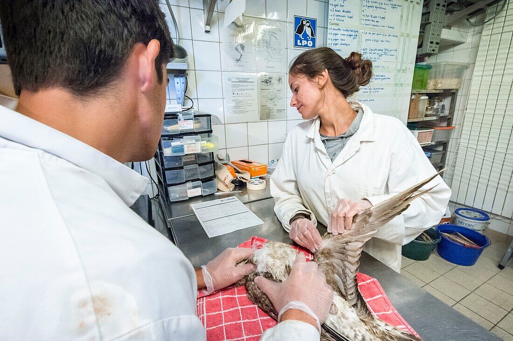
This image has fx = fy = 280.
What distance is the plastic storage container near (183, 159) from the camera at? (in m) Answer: 1.16 metres
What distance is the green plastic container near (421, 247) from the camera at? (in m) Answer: 1.70 metres
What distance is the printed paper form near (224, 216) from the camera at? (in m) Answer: 1.04 metres
